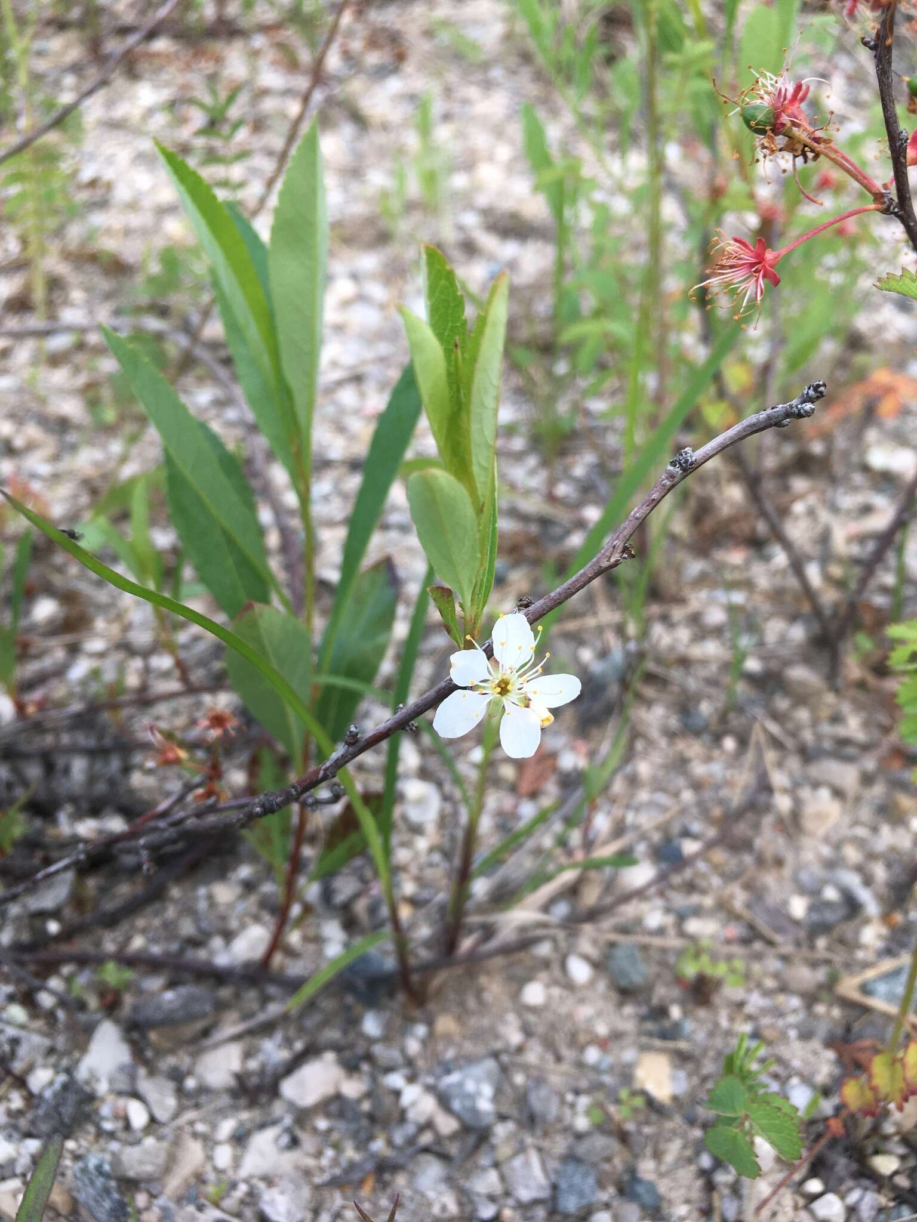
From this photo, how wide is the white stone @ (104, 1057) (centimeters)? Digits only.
0.9
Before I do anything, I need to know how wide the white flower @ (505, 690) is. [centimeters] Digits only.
2.1
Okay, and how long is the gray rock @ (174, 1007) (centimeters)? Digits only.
1.9
